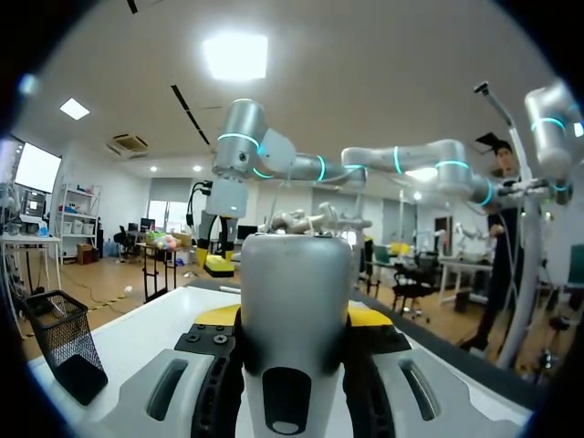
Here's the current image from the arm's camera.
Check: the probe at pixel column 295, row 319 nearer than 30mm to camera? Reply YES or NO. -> NO
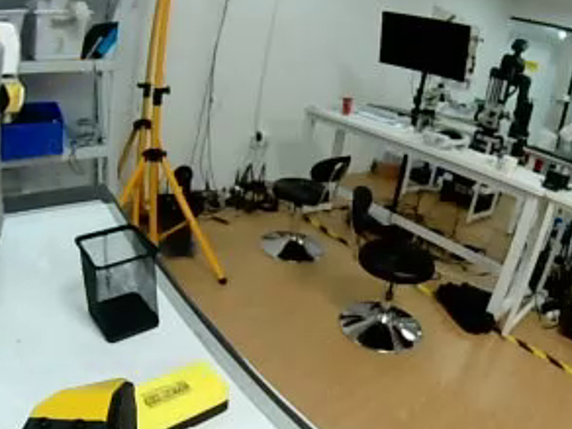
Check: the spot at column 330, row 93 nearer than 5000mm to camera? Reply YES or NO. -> YES
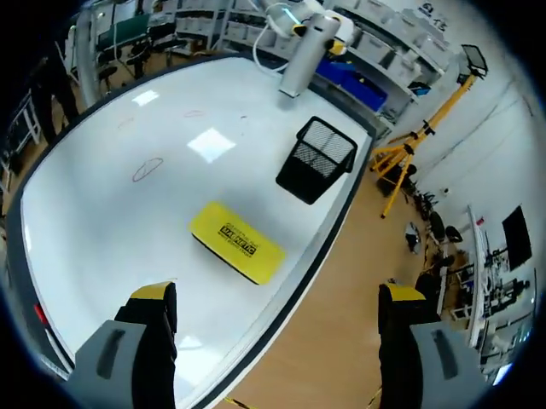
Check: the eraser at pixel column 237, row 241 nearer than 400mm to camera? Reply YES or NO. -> YES
